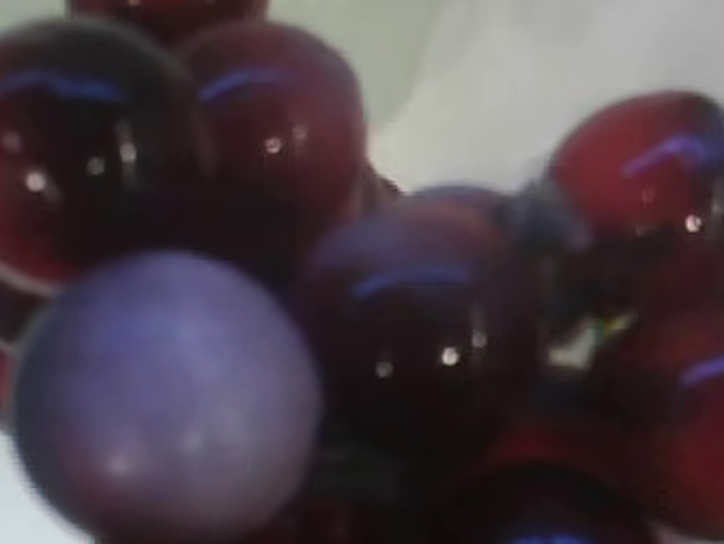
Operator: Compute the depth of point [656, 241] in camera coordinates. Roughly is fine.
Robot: 9 centimeters.
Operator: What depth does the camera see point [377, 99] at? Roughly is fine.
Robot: 40 centimeters.
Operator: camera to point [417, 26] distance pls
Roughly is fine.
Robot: 40 centimeters.
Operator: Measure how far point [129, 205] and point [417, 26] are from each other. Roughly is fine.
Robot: 34 centimeters.
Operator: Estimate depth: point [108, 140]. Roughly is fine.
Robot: 8 centimeters.
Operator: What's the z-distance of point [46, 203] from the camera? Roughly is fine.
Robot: 8 centimeters.
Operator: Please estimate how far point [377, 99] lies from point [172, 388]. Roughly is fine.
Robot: 34 centimeters.
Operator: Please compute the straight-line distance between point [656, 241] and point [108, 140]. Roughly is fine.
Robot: 5 centimeters.
